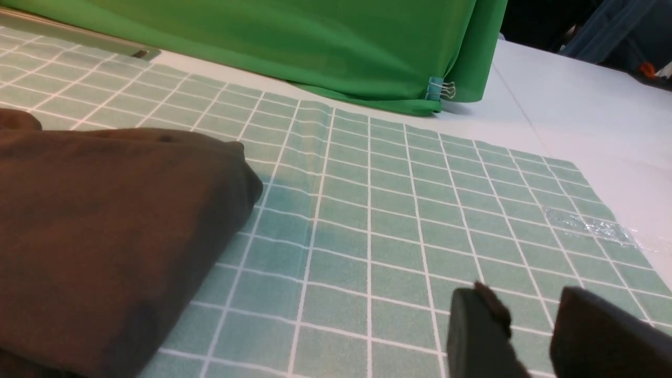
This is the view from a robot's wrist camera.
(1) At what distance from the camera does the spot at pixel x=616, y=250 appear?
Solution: 48.7 centimeters
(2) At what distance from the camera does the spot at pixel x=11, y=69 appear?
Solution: 52.1 centimeters
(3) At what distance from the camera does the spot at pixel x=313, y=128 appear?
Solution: 56.1 centimeters
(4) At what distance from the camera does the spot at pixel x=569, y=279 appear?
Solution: 42.4 centimeters
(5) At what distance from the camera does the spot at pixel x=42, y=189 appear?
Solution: 30.7 centimeters
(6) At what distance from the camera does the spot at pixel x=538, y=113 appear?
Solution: 81.1 centimeters
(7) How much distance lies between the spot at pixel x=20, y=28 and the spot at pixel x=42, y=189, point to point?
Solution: 44.2 centimeters
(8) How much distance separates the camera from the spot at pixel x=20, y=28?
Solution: 61.8 centimeters
